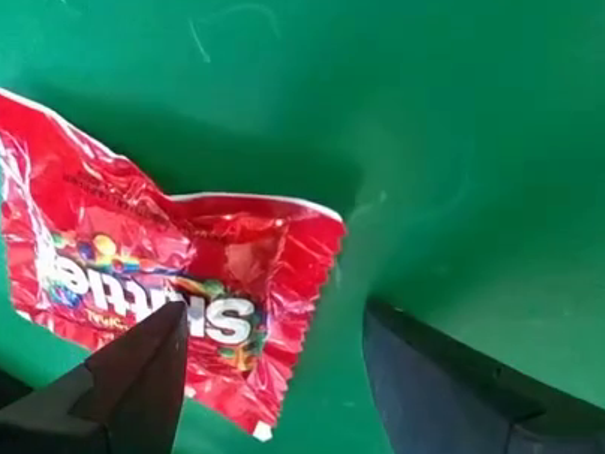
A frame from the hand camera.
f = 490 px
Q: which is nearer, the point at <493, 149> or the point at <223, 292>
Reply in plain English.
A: The nearer one is the point at <493, 149>.
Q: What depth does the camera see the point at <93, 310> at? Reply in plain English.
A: It's roughly 11.5 cm from the lens.
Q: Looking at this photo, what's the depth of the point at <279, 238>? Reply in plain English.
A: 9.6 cm, roughly.
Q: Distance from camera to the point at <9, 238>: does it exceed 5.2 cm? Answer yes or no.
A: Yes.
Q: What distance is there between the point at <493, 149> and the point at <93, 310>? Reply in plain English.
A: The distance is about 9.5 cm.
